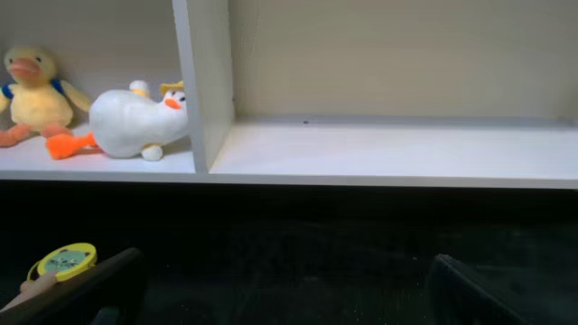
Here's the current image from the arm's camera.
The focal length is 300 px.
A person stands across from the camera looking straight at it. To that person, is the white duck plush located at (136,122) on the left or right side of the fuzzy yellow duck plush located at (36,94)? left
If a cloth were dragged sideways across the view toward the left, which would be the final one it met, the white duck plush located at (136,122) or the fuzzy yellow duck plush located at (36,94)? the fuzzy yellow duck plush
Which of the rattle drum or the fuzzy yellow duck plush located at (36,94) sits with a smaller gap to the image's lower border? the rattle drum
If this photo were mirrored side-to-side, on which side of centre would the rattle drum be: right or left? right
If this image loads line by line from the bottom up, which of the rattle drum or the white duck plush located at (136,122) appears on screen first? the rattle drum
